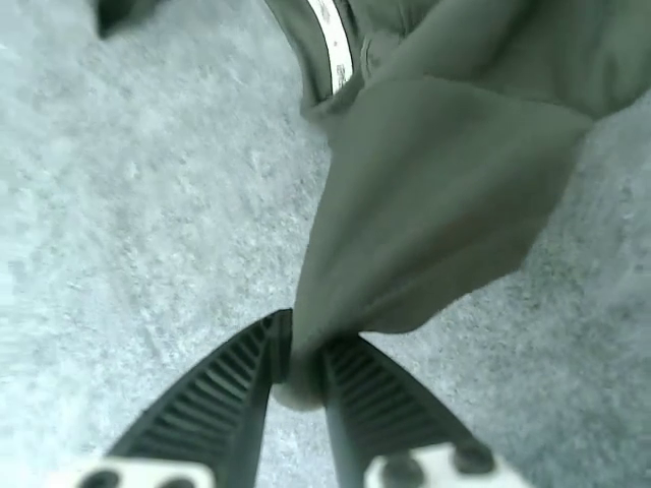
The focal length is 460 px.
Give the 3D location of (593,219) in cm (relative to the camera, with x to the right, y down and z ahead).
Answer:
(11.7, -1.1, 19.9)

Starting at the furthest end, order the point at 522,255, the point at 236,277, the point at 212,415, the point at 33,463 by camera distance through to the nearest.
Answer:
the point at 33,463, the point at 236,277, the point at 522,255, the point at 212,415

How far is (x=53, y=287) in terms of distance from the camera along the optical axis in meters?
0.249

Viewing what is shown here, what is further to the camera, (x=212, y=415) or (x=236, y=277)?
(x=236, y=277)

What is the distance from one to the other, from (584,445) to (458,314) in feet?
0.258

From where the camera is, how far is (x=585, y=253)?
20.1cm

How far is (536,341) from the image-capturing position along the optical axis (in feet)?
0.679

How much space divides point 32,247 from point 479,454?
0.834 ft

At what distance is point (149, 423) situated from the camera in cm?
8.8

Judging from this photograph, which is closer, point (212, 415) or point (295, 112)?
point (212, 415)

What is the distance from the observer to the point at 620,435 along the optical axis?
0.201 metres

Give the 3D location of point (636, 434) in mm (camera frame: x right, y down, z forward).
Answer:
(137, 83, 200)

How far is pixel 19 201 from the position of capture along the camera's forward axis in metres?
0.249

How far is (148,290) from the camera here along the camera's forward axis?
0.785 ft

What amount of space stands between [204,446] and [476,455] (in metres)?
0.047

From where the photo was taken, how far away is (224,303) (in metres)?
0.232

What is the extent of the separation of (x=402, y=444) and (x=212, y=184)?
174mm

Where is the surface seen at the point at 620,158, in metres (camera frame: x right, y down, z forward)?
(0.126, -0.037, 0.195)

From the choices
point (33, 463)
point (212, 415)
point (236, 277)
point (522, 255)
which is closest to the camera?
point (212, 415)

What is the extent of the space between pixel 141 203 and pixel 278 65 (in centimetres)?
9.7

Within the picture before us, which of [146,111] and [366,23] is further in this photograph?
[146,111]

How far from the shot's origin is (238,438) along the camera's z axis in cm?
8.6
